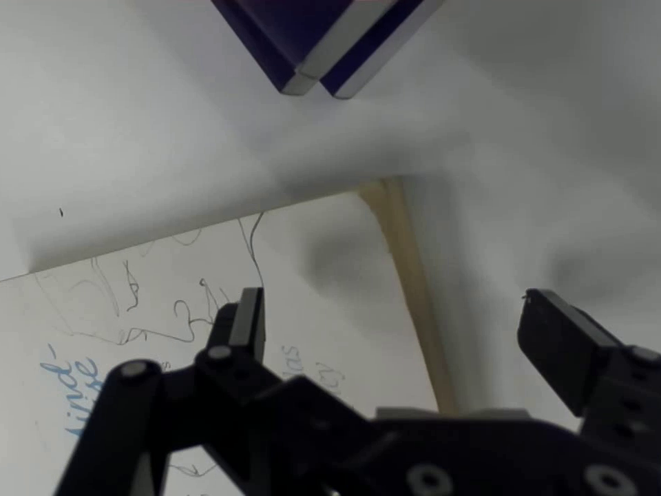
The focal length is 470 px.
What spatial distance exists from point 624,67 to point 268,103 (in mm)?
121

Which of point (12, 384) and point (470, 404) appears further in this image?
point (12, 384)

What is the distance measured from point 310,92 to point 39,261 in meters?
0.195

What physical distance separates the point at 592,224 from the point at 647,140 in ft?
0.095

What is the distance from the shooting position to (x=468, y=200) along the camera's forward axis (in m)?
0.171

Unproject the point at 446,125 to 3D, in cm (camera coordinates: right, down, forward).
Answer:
(4.0, -4.3, 16.8)

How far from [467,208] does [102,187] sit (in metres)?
0.179

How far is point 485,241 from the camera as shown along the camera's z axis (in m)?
0.172

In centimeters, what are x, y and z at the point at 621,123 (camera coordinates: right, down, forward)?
(8.8, -3.8, 15.0)

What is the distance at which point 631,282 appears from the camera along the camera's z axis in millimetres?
158

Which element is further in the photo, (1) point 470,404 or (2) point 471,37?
(1) point 470,404

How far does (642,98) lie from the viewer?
0.147 metres

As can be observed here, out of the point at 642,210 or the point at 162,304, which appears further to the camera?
the point at 162,304

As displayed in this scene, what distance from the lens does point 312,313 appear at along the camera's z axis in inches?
7.22

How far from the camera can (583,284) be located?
16.3 cm

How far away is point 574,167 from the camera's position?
157 mm

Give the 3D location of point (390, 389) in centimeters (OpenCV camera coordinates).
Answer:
(2.2, 5.3, 18.0)

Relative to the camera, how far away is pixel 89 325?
22.7cm

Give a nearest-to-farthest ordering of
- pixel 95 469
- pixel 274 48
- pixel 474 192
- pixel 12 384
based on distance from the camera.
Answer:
pixel 95 469 < pixel 274 48 < pixel 474 192 < pixel 12 384

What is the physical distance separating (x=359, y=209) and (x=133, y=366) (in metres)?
0.093

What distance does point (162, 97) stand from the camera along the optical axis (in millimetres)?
210

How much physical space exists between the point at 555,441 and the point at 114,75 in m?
0.227

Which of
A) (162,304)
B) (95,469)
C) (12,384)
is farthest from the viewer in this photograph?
(12,384)
